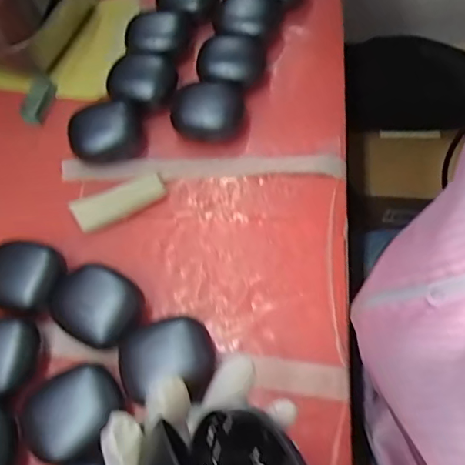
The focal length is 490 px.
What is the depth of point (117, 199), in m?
0.363
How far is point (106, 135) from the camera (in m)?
0.368
